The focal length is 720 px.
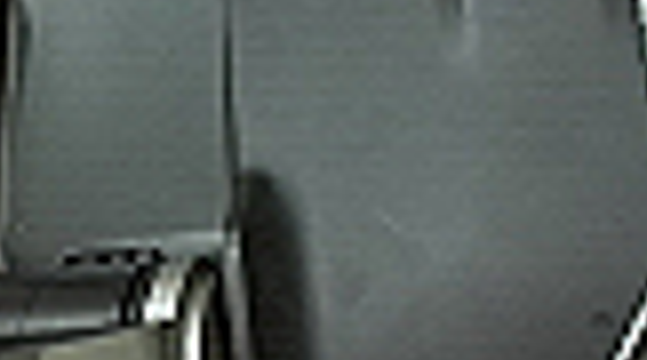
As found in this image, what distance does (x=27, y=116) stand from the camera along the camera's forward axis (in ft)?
1.605

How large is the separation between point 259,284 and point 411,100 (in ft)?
0.426

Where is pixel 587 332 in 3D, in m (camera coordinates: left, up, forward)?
(-0.124, -0.073, 0.367)

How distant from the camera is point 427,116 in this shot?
0.403m

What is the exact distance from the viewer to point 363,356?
37.6cm

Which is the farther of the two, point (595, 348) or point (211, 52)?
point (211, 52)

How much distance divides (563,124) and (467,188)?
5.7 centimetres

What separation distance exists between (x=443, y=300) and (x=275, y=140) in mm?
125

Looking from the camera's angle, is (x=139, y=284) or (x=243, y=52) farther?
(x=243, y=52)

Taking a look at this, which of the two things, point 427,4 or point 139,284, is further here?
point 427,4

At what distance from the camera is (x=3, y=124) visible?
0.488 m

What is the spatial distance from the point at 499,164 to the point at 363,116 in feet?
0.246

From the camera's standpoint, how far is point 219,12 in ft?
1.525

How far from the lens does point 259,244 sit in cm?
39.1

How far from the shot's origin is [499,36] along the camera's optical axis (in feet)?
1.330

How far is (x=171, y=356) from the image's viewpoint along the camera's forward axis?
1.001ft

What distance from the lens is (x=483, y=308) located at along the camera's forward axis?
37.6 cm

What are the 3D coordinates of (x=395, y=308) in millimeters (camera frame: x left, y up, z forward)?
(-36, -66, 381)

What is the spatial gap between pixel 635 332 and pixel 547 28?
0.520 ft

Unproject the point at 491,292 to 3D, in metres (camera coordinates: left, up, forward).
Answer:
(-0.082, -0.056, 0.378)

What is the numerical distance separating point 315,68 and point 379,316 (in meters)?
0.143
